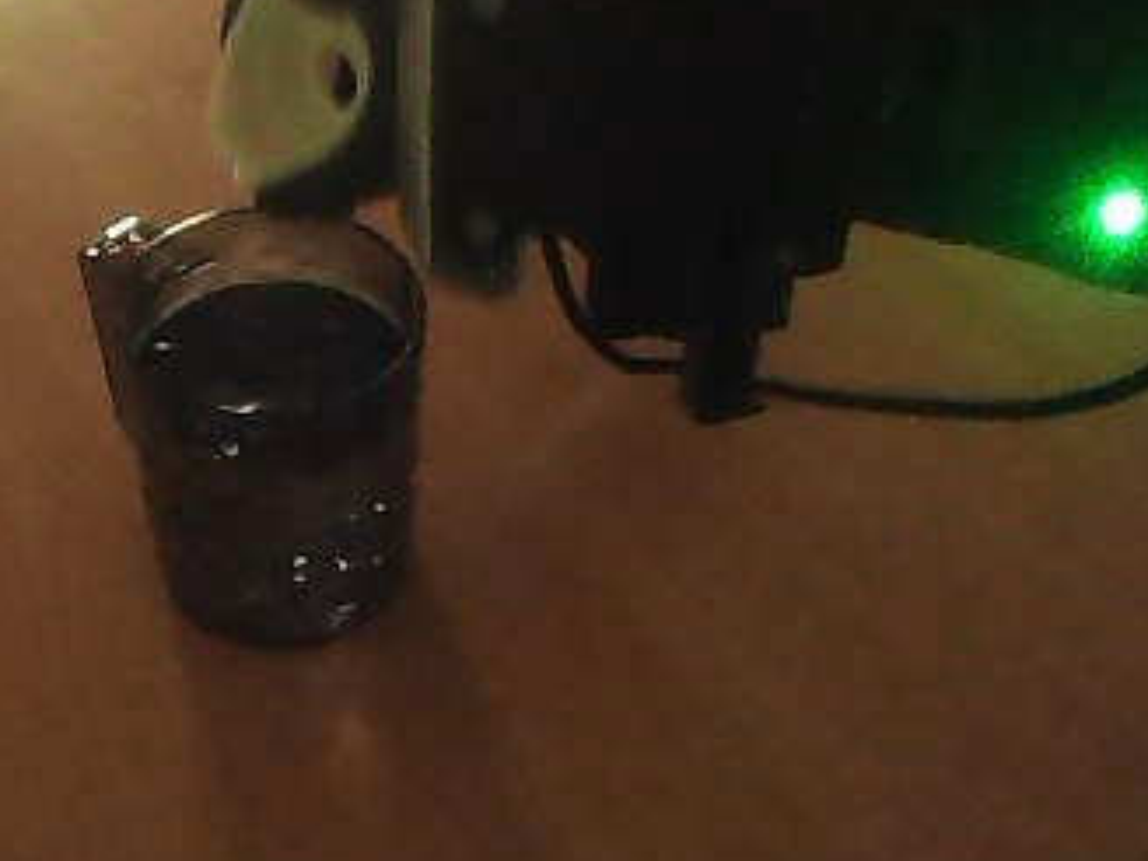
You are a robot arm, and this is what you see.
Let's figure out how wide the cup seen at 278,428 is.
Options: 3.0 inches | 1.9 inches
3.0 inches

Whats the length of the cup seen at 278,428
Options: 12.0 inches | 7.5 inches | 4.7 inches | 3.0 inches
4.7 inches

